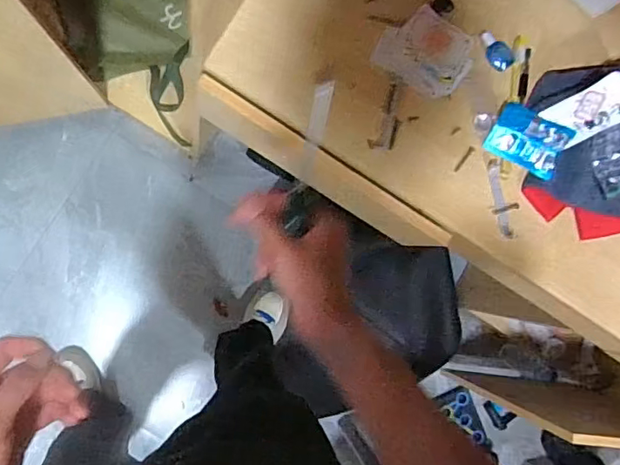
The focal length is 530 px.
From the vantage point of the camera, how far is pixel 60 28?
3.871 ft

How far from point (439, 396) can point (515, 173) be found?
87.9cm

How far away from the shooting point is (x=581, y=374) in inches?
51.95

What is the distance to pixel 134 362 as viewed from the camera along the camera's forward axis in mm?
1265

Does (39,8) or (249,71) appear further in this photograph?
(39,8)

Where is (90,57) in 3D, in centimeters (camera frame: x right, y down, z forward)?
(-53.0, -42.1, 123.2)

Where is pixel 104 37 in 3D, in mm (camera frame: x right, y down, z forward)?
(-486, -461, 1207)

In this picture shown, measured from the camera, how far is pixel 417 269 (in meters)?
1.363

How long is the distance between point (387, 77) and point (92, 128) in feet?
3.002

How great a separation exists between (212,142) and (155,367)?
1.895ft

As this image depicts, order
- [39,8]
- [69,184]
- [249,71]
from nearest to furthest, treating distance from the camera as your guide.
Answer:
[249,71], [39,8], [69,184]

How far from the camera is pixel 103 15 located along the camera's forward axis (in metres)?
1.199

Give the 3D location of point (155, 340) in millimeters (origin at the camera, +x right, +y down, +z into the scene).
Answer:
(-385, 270, 1284)

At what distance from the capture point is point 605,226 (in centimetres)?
72.4

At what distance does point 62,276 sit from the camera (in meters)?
1.247

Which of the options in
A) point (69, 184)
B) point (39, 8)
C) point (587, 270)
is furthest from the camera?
point (69, 184)

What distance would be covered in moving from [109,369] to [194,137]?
1.986ft

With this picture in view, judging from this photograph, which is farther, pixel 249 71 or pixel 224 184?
pixel 224 184

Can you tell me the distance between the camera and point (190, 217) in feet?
4.338

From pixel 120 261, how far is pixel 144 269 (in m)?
0.061

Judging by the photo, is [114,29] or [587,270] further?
[114,29]

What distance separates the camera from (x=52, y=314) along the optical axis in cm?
123.5

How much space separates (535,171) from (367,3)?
303mm
